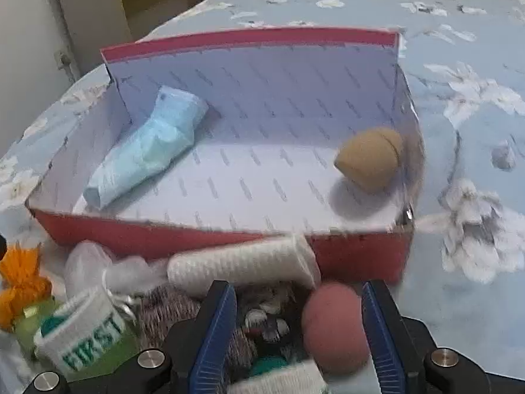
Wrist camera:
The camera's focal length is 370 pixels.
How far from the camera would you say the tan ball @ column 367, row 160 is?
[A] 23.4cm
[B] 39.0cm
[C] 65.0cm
[A]
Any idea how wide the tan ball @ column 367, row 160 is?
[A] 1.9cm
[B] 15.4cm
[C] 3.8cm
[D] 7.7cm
[C]
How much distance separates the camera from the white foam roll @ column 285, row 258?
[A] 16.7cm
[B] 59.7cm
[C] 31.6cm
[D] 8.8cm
[A]
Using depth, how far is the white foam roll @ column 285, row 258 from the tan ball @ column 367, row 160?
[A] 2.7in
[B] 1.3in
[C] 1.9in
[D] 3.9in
[D]
